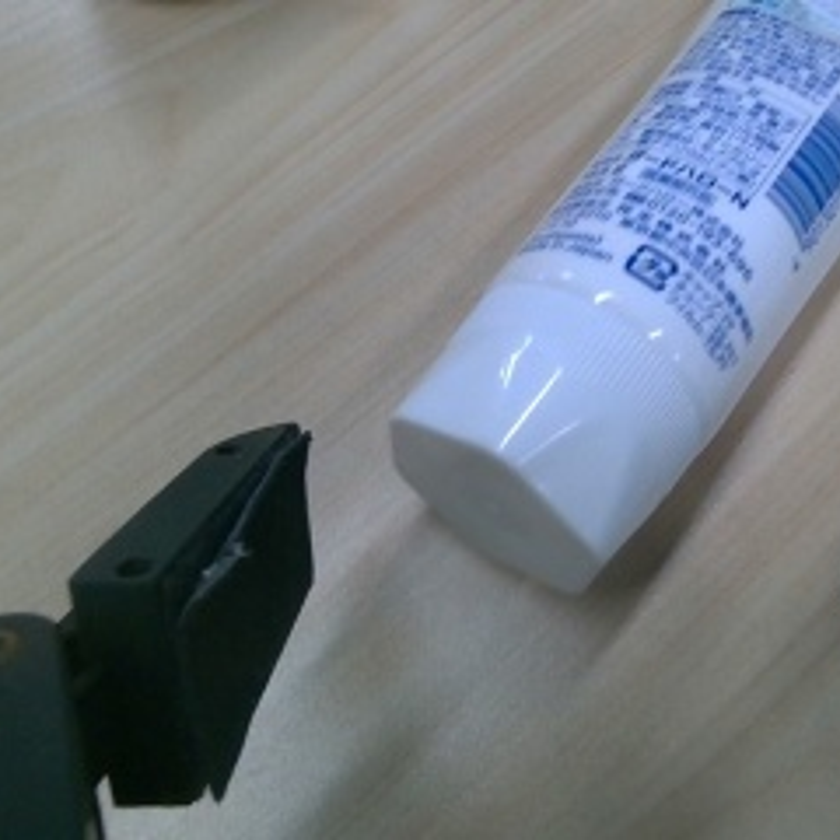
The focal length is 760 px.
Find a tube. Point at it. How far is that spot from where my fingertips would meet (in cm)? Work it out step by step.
Where the fingertips would meet: pixel (576, 463), depth ≈ 11.2 cm
Tube: pixel (694, 264), depth ≈ 10.2 cm
Forward = object depth − fingertip depth = 10.2 − 11.2 = -1.0 cm
Right of the fingertips ≈ 1.5 cm
Down from the fingertips ≈ -2.7 cm
Straight-line distance = √(forward² + right² + down²) = √((-1.0)² + 1.5² + (-2.7)²) = 3.2 cm
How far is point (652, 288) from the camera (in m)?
0.099
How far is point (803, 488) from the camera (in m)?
0.128
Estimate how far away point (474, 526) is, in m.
0.111
